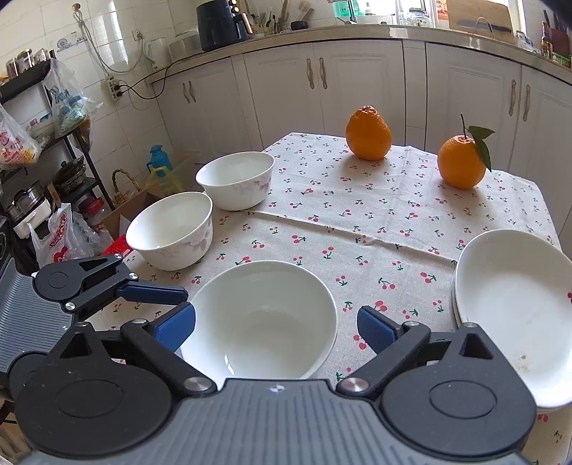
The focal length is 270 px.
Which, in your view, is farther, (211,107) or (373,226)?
(211,107)

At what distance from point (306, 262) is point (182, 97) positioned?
162.1 centimetres

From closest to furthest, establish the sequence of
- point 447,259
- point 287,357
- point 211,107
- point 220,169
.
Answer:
point 287,357 < point 447,259 < point 220,169 < point 211,107

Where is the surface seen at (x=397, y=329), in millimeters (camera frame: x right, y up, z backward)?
(49, -34, -96)

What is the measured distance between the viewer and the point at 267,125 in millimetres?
1276

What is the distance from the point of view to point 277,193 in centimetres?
39.1

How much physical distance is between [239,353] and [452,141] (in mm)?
391

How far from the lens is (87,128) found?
38.59 inches

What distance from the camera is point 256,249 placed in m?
0.307

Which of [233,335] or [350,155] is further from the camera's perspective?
[350,155]

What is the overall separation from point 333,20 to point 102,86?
1.453 m

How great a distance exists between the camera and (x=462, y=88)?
0.662 meters

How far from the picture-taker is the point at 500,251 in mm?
199

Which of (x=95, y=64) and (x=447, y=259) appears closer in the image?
(x=447, y=259)

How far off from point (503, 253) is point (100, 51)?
2023mm

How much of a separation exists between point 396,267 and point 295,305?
0.388 feet

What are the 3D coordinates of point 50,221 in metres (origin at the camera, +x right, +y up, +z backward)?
(-0.933, 0.096, -0.795)

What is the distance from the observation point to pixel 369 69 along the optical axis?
82.8 centimetres

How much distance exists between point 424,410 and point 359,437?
0.056 ft

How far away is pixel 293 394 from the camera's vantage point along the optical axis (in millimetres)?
52

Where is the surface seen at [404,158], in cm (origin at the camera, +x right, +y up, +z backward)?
(23.0, 15.7, -42.5)

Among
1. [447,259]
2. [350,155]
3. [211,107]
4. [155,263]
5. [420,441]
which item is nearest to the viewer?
[420,441]

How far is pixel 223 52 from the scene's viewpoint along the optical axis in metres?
1.057
